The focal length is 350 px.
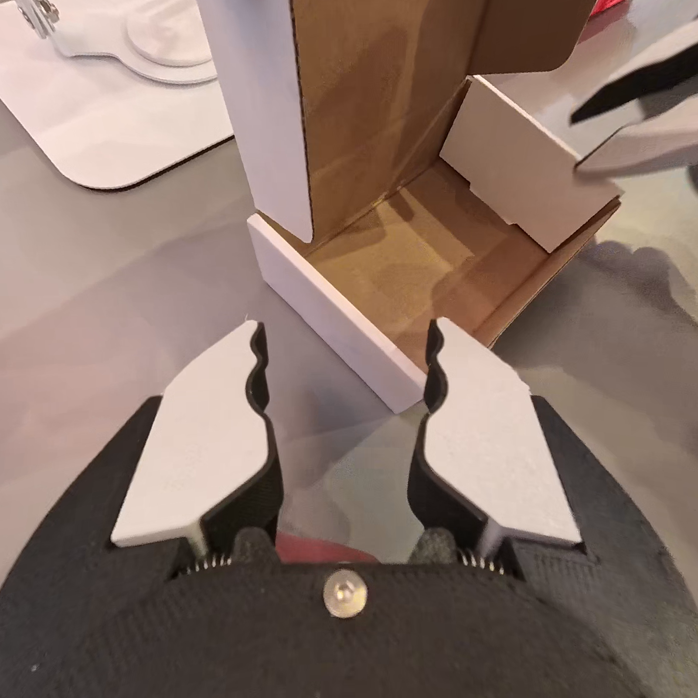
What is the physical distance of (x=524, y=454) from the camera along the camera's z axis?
0.074m

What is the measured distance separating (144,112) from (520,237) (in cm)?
25.0

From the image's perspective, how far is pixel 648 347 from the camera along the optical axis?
0.716 ft

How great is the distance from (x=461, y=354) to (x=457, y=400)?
0.021m

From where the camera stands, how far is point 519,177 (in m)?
0.206

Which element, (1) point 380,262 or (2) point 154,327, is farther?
(1) point 380,262

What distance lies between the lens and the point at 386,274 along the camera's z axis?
0.207 meters

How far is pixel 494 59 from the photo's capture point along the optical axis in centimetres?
17.3

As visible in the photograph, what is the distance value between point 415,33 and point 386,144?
0.046 metres

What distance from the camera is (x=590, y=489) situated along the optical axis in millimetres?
67

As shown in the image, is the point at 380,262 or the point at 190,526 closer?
the point at 190,526

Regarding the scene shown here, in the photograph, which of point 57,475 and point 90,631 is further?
point 57,475

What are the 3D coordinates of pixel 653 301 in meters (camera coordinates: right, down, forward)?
(0.200, -0.031, 0.230)

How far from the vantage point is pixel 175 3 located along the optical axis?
242 mm

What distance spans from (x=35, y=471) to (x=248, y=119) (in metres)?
0.171

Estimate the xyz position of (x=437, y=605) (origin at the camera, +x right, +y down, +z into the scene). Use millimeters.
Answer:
(12, 35, 48)

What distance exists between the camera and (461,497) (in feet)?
0.214

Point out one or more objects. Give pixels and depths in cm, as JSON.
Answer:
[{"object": "mailer box", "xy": [404, 257], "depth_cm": 21.2}, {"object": "grey table", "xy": [65, 294], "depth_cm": 18.1}]
